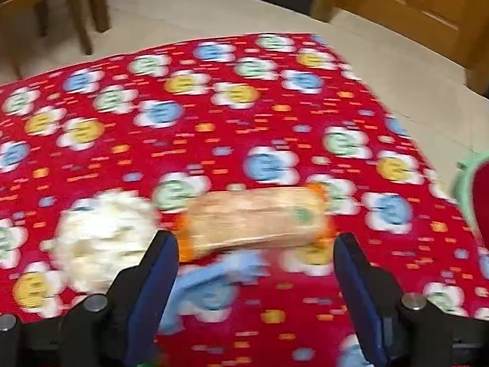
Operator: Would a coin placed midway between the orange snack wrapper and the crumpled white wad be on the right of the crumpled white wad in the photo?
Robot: yes
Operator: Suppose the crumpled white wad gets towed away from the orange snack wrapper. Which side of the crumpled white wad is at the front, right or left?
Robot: left
